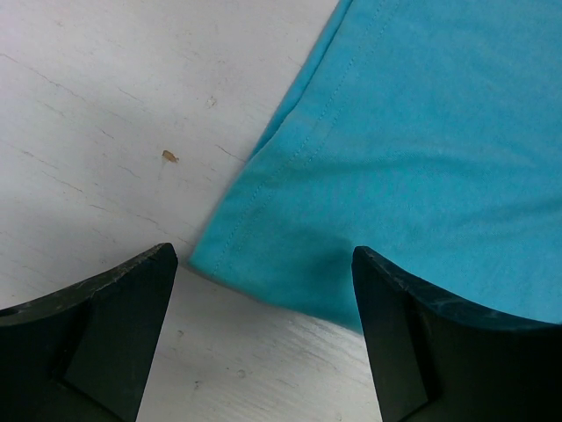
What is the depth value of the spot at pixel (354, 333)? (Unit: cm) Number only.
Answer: 16.4
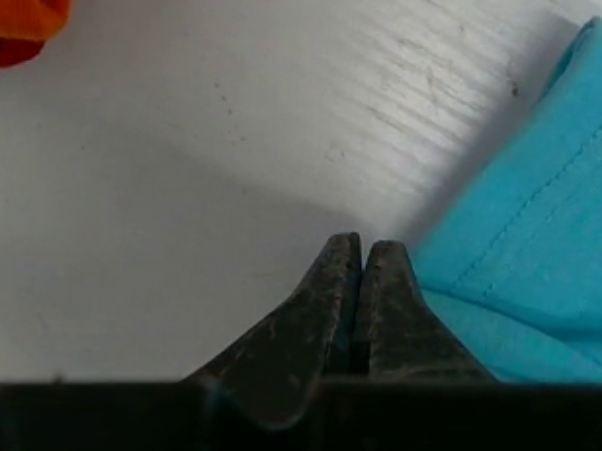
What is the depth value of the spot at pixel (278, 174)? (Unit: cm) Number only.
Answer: 16.1
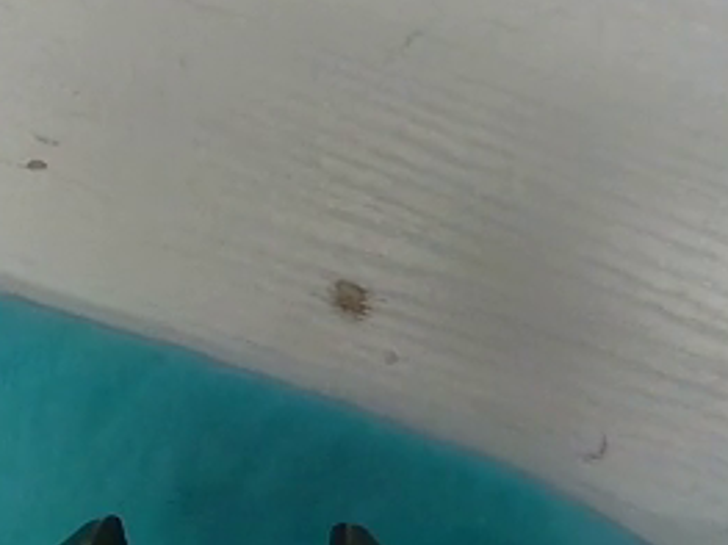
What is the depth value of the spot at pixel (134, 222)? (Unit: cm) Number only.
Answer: 17.4
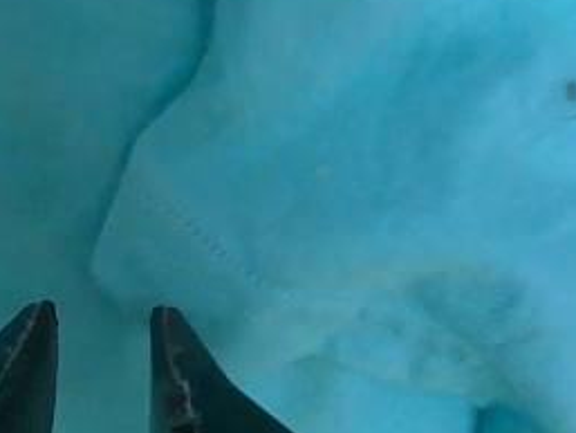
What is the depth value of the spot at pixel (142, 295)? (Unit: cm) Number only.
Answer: 15.6
